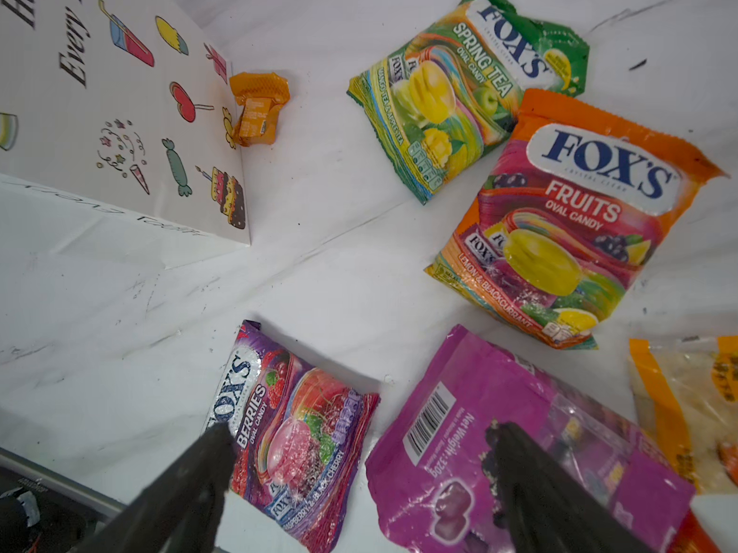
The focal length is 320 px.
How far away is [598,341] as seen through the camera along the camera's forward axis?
9.74 inches

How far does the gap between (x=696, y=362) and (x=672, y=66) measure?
213 mm

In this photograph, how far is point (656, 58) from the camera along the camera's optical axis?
0.254 meters

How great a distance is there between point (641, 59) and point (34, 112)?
415 millimetres

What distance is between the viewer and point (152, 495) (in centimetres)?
6.8

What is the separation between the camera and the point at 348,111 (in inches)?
12.50

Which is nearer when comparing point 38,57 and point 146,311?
point 38,57

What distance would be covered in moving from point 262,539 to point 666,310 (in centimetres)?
37.9

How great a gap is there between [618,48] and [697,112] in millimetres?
77

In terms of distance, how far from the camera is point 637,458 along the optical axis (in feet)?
0.620

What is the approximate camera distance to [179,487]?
0.071 meters

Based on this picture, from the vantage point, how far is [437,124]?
264 millimetres

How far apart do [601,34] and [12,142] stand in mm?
408

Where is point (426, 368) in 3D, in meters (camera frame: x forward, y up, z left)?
(0.277, -0.073, -0.049)

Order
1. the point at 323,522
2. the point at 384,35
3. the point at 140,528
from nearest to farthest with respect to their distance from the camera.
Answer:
1. the point at 140,528
2. the point at 323,522
3. the point at 384,35

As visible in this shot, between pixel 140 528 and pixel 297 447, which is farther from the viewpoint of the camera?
pixel 297 447

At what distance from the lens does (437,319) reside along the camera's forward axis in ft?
0.912

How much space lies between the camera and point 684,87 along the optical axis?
24.8 cm

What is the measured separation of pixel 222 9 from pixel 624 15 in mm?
422

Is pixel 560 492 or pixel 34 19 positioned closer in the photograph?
pixel 560 492

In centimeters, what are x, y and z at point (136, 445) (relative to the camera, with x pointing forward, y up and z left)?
(34.4, -17.0, 25.1)

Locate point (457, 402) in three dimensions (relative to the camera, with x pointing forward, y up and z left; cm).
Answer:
(20.5, -7.4, -5.5)

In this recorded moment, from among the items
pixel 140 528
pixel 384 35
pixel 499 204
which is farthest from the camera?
pixel 384 35
